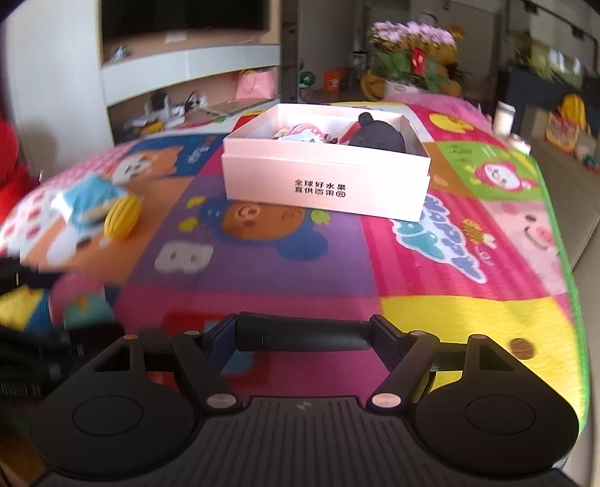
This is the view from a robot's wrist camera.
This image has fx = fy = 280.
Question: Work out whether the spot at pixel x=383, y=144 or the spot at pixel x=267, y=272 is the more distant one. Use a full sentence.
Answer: Between the spot at pixel x=383, y=144 and the spot at pixel x=267, y=272, the greater distance from the camera belongs to the spot at pixel x=383, y=144.

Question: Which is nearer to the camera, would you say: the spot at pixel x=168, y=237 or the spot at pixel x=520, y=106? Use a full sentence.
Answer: Checking the spot at pixel x=168, y=237 against the spot at pixel x=520, y=106, the one with less depth is the spot at pixel x=168, y=237.

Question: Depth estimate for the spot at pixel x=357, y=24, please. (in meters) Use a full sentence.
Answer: Relative to the camera, the spot at pixel x=357, y=24 sits at a depth of 4.20 m.

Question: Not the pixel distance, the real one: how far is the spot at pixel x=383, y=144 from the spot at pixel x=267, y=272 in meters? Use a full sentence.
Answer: The real-world distance between the spot at pixel x=383, y=144 and the spot at pixel x=267, y=272 is approximately 0.18 m.

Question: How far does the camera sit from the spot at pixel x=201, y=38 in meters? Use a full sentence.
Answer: In this image, the depth of the spot at pixel x=201, y=38 is roughly 1.38 m.

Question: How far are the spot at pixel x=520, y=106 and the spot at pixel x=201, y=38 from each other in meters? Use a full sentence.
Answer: The actual distance between the spot at pixel x=520, y=106 and the spot at pixel x=201, y=38 is close to 2.35 m.

